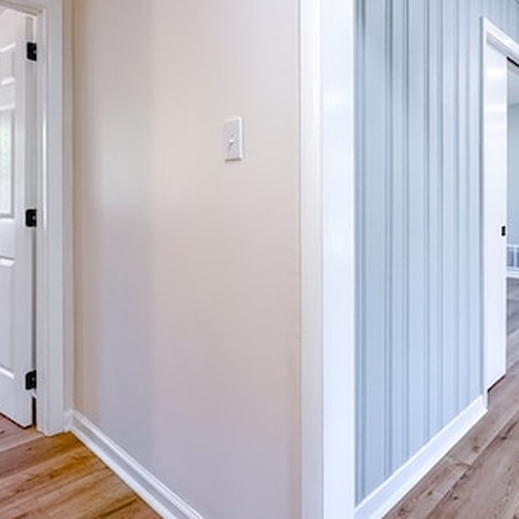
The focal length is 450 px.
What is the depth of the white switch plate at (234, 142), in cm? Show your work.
Endpoints: (233, 117), (234, 161)
Real span ≈ 13.1 cm
Span in pixels = sqrt((234 - 233)^2 + (161 - 117)^2) = 44 px
Depth = focal length * real span / span in pixels = 450 * 13.1 / 44 = 134.0 cm
